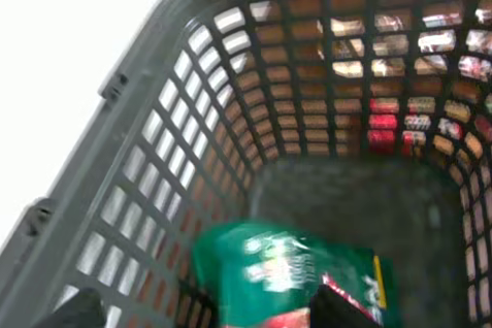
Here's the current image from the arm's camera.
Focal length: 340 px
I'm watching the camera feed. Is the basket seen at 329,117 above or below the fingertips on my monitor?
above

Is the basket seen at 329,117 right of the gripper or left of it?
right

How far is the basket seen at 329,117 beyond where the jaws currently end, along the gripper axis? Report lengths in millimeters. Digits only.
304

